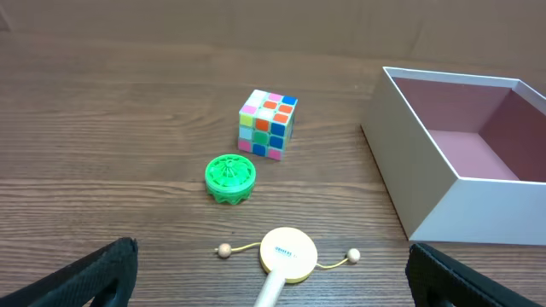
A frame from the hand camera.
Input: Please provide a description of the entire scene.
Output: A multicoloured puzzle cube, a round green ridged object and a small drum-like toy with a bead on a cord at each side rest on a brown wood-grain surface. An open box, white on the outside and reddish-brown on the inside, stands at the right. Two dark gripper fingers are visible at the lower corners.
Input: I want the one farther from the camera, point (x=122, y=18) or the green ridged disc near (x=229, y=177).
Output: Probably point (x=122, y=18).
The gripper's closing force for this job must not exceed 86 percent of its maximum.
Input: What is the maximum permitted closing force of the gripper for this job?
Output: The permitted limit is 86 percent of the gripper's maximum closing force.
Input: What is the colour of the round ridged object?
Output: The round ridged object is green.
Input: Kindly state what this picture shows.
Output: The picture shows a puzzle cube, a green ridged object, a drum-like toy with beads on cords and an open box on a wood-grain surface, with two dark gripper fingers in the foreground.
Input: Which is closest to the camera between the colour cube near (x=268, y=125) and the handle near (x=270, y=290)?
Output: The handle, it seems.
